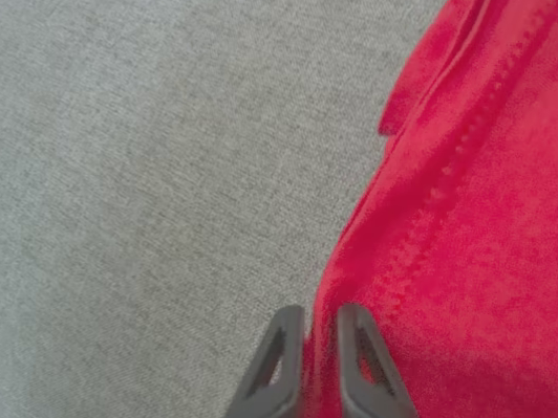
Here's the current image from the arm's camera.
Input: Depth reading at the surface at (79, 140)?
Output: Roughly 206 mm.
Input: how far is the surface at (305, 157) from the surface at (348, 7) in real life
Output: Roughly 56 mm.
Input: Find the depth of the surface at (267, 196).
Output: Roughly 159 mm.
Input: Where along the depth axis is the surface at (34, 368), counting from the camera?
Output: Roughly 179 mm.
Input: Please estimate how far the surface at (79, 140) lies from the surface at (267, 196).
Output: Roughly 87 mm.
